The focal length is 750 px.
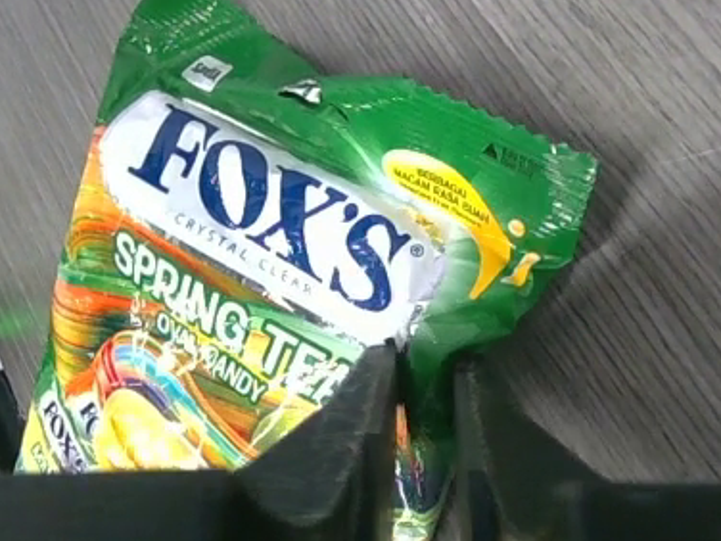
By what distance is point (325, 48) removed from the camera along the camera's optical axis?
174 mm

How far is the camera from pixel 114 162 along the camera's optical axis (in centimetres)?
17.9

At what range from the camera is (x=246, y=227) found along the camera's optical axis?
16.0 cm

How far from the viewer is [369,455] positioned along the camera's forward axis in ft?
0.297

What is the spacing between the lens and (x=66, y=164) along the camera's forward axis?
25.5 centimetres

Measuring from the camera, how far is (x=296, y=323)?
15.5 cm

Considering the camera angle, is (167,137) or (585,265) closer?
(585,265)

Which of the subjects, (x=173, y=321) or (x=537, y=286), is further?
(x=173, y=321)

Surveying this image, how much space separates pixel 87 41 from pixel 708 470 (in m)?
0.211

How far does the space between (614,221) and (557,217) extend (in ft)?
0.043

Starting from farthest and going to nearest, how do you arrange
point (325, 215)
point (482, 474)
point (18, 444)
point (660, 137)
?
point (18, 444) > point (325, 215) > point (660, 137) > point (482, 474)

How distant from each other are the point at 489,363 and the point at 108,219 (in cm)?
9.5

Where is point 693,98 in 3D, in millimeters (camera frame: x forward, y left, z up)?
(119, -55, 29)

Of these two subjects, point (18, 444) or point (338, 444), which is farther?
point (18, 444)

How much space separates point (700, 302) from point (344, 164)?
0.232 ft

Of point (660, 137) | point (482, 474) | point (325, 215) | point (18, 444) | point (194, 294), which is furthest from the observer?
point (18, 444)

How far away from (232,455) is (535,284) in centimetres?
7.9

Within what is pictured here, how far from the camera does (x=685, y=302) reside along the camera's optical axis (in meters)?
0.124

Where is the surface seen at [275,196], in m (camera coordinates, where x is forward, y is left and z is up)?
(0.155, 0.017, 0.015)

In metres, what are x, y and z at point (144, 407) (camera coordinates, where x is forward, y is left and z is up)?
(0.180, 0.050, -0.032)

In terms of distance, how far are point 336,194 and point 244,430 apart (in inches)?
2.19

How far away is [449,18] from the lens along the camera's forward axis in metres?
0.150

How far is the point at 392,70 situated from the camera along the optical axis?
0.161 metres
